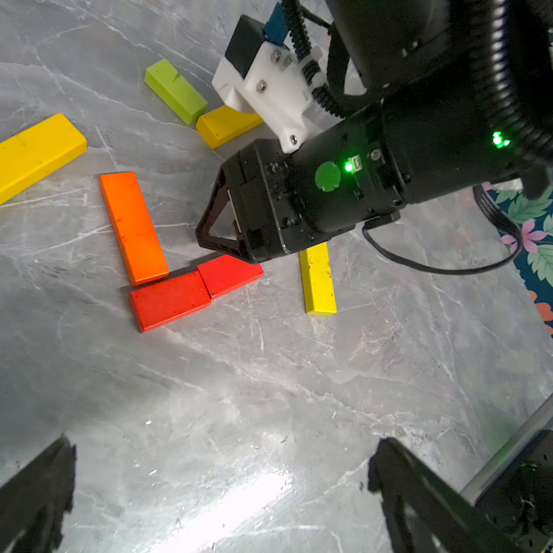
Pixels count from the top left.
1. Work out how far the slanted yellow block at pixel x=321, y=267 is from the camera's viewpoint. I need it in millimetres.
321 mm
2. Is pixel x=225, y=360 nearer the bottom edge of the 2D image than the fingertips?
No
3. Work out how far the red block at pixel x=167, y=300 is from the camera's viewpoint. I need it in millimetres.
241 mm
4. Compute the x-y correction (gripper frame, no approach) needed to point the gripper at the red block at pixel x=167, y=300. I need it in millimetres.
49 mm left, then 35 mm down
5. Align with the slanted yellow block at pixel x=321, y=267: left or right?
Right
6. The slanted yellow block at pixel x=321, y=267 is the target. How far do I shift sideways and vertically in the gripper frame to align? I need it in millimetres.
94 mm right, then 48 mm down
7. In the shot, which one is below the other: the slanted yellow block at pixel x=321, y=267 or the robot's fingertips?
The robot's fingertips
